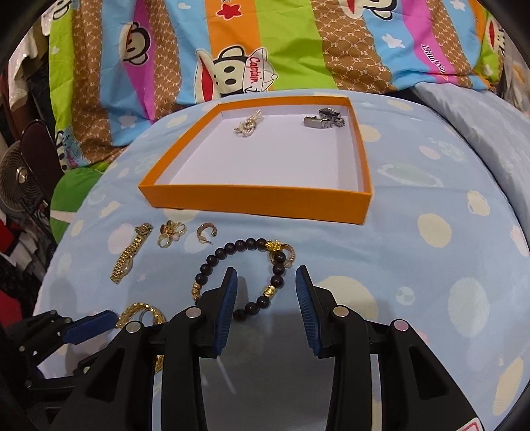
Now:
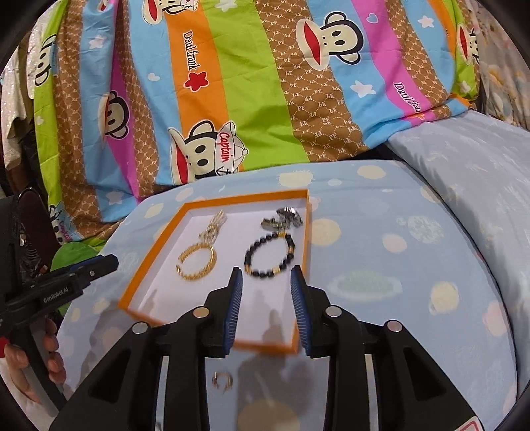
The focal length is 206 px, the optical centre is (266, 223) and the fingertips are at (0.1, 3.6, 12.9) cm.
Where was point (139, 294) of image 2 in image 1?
[169, 173]
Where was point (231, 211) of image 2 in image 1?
[268, 112]
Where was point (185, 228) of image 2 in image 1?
[216, 128]
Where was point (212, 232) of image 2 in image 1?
[250, 125]
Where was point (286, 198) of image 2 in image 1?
[326, 103]
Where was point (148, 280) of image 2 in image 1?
[177, 164]
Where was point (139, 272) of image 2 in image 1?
[167, 154]
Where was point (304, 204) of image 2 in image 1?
[345, 110]
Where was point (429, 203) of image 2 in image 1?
[454, 137]
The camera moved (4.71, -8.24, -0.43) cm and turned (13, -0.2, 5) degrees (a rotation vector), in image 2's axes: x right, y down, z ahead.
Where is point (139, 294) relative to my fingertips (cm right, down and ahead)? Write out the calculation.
Match in image 1: (169, 173)
Lens distortion: too large to triangulate
Depth by eye ≈ 21.9 cm
Right of the camera ≈ -16.4 cm
Down from the camera ≈ 9.2 cm
From the fingertips = (right, down, depth) - fingertips = (-16.4, 9.2, 21.9) - (0.1, 3.6, 12.9) = (-16.5, 5.6, 9.0) cm
Is that point where the fingertips would close? no
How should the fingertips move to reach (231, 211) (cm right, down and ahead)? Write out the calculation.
Match in image 1: (268, 112)
Lens distortion: too large to triangulate
Depth by eye ≈ 31.9 cm
Right of the camera = (x - centre x) · depth / focal length = (231 - 266) · 31.9 / 206 = -5.4 cm
Down from the camera = (y - centre y) · depth / focal length = (211 - 223) · 31.9 / 206 = -1.9 cm
From the fingertips = (right, down, depth) - fingertips = (-5.4, -1.9, 31.9) - (0.1, 3.6, 12.9) = (-5.5, -5.5, 19.0) cm
Is that point where the fingertips would close? no
